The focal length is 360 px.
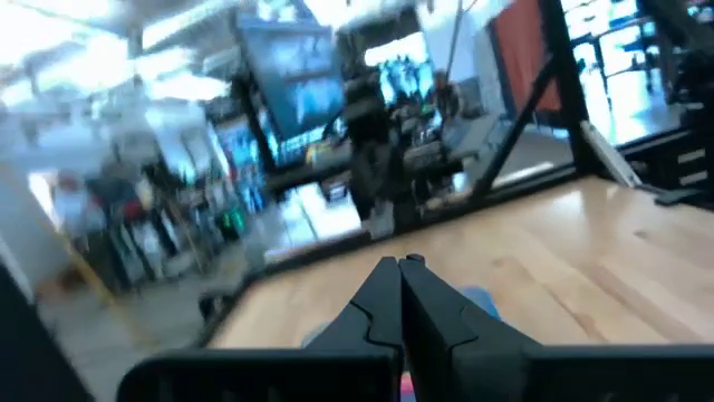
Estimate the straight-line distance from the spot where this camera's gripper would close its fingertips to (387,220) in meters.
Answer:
0.664

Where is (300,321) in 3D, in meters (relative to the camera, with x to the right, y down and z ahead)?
(-0.093, 0.183, 0.566)

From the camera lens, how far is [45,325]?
195.4 cm

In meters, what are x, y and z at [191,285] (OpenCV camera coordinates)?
(-1.786, 0.853, 3.809)

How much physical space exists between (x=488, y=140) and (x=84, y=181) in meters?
4.365

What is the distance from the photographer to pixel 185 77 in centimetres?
394.4

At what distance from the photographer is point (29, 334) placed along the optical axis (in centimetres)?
185.8

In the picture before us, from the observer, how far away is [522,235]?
0.567m

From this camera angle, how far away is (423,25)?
10.147 feet

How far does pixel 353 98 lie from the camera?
1.724 ft

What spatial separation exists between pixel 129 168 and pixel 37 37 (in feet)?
4.753

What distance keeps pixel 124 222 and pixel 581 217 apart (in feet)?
14.724

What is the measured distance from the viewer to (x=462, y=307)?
7.3 centimetres

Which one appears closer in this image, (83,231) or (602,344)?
(602,344)

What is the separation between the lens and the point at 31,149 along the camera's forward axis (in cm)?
372.6

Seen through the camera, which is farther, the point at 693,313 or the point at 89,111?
the point at 89,111

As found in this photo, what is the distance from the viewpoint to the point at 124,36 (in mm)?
3761

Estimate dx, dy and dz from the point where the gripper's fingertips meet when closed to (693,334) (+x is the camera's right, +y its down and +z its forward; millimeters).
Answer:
(266, 88, 187)

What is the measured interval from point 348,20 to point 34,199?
372.2 centimetres

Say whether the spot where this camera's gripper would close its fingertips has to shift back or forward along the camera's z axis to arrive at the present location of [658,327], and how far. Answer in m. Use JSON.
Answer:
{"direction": "forward", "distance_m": 0.205}

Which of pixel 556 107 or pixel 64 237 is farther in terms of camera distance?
pixel 64 237

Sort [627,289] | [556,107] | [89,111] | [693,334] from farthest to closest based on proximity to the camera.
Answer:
[89,111] → [556,107] → [627,289] → [693,334]

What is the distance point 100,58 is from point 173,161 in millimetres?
1250

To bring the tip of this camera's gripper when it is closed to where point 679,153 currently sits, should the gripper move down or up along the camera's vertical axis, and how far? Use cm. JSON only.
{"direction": "up", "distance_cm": 11.4}

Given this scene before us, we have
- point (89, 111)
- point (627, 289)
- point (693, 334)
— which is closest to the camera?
point (693, 334)

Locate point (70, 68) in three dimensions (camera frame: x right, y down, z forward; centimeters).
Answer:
(-300.6, -141.2, 371.5)

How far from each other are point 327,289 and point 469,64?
3.043 metres
